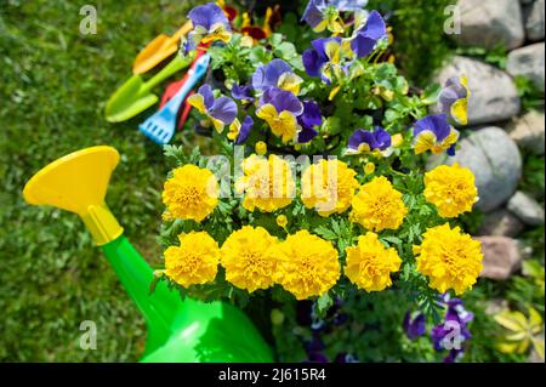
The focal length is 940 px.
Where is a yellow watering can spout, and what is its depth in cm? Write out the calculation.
Pixel: (79, 189)
Edge pixels: (50, 164), (123, 229)
Size in pixels = sqrt((123 - 50)^2 + (229 - 164)^2) = 98 px
Physical size: about 9.2 cm
Distance from the camera = focal length * physical size / size in pixels = 940 * 9.2 / 98 = 88.2 cm
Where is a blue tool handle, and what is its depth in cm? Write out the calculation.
Pixel: (188, 84)
Edge pixels: (170, 109), (209, 55)
Size in pixels = sqrt((209 - 170)^2 + (109 - 55)^2) = 67 px
Physical size: about 7.7 cm
Distance from the camera = focal length * physical size / size in pixels = 940 * 7.7 / 67 = 108.0 cm
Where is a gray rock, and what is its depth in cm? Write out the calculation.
Pixel: (488, 165)
Edge pixels: (468, 136), (510, 197)
Size in pixels = sqrt((510 - 468)^2 + (197 - 136)^2) = 74 px
Physical size: about 8.7 cm
Distance from the camera = focal length * physical size / size in pixels = 940 * 8.7 / 74 = 110.5 cm
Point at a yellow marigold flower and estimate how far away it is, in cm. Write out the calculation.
Pixel: (449, 259)
Edge pixels: (425, 233), (472, 284)
Size in pixels = sqrt((472 - 425)^2 + (284 - 233)^2) = 69 px
Physical size: about 5.8 cm
Distance from the camera = focal length * physical size / size in pixels = 940 * 5.8 / 69 = 79.0 cm
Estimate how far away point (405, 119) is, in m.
0.916
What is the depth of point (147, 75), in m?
1.144
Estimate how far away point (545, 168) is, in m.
1.157
